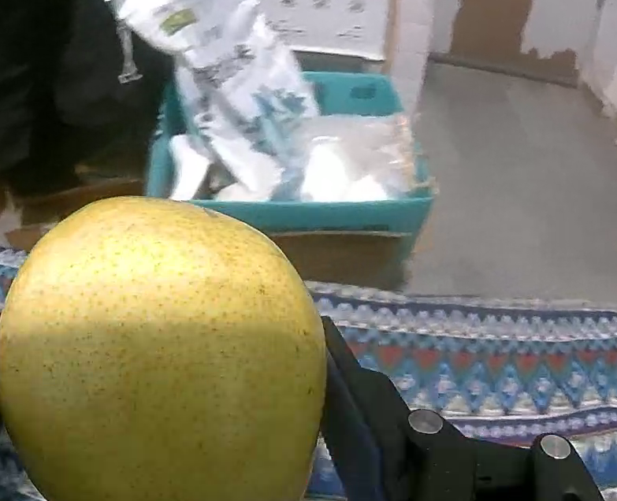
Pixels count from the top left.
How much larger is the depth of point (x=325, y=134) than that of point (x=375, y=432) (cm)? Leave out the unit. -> 50.8
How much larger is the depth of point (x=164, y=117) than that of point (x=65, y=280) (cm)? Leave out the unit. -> 54.0
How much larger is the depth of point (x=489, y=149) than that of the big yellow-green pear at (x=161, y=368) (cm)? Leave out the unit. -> 121.7
